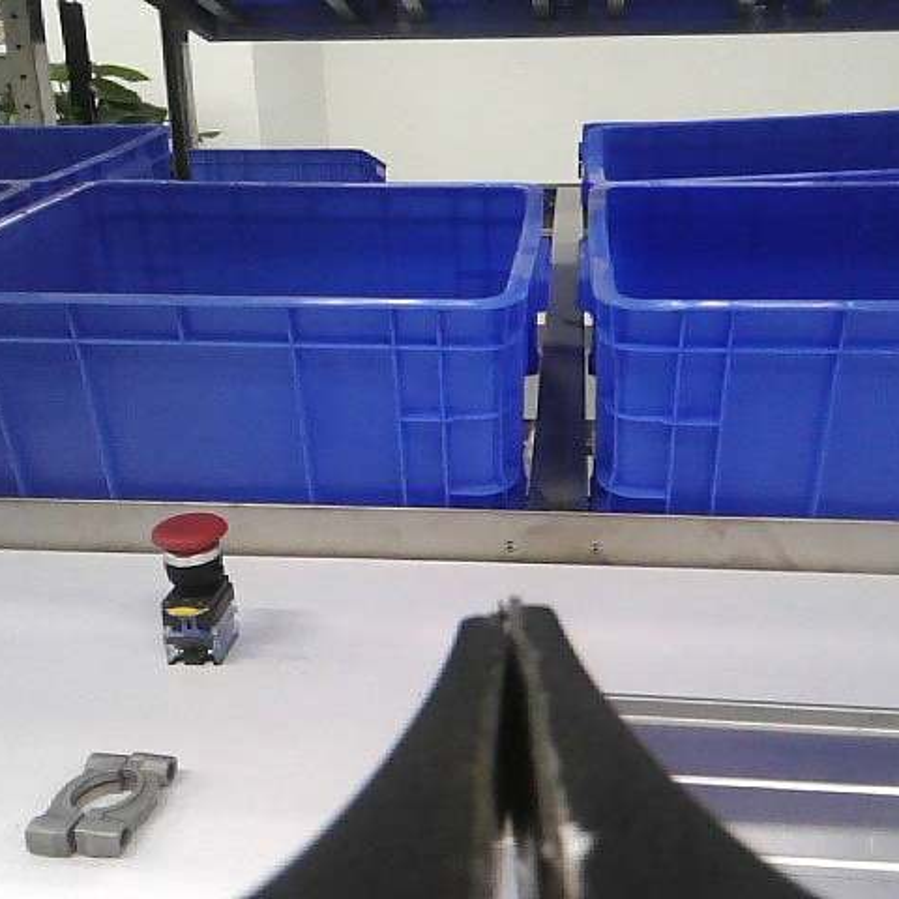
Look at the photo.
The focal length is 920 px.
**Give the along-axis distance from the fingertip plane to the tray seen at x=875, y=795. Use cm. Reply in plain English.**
The fingertips would draw level with the tray seen at x=875, y=795 after a forward move of 22.2 cm.

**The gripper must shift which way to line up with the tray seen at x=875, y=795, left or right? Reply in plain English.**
To reach the tray seen at x=875, y=795, the hand has to go right.

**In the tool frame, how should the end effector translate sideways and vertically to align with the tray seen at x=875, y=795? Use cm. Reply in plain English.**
The sideways and vertical offset from the gripper's axis to the tray seen at x=875, y=795 is 15.9 cm to the right and 21.6 cm down.

